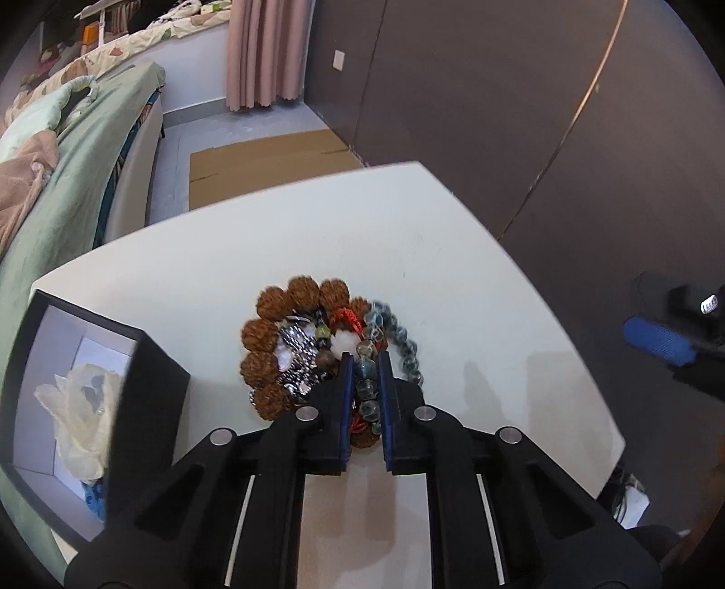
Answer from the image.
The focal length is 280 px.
- nearer the camera, the surface at (402, 360) or the white table near (453, 281): The surface at (402, 360).
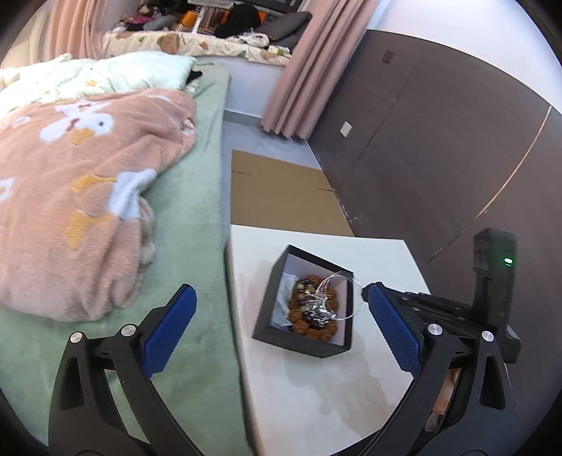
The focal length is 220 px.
- nearer the camera, the white table near (316, 393) or the dark wall near (439, 158): The white table.
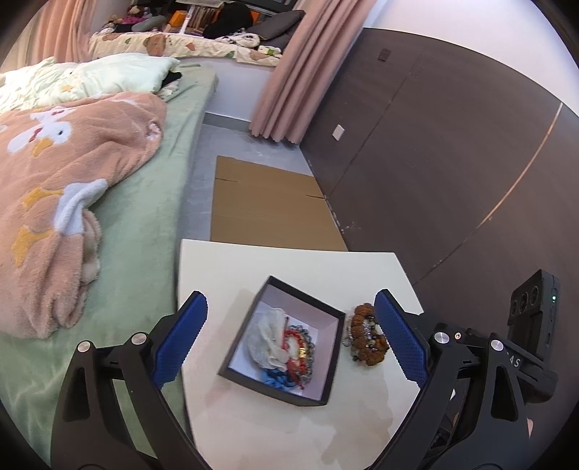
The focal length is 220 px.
- nearer the camera, the dark wall panel near (452, 163) or the white table near (290, 264): The white table.
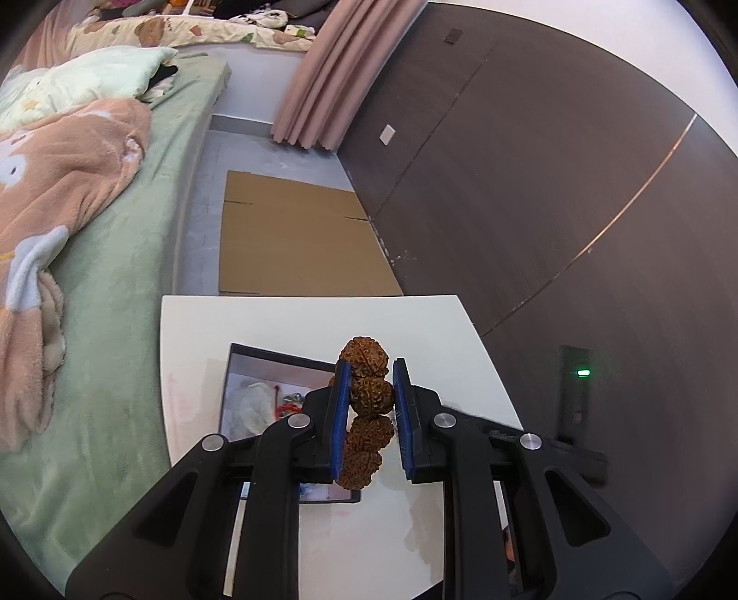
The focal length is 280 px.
- nearer the camera, the box near (272, 360) or the surface at (431, 225): The box near (272, 360).
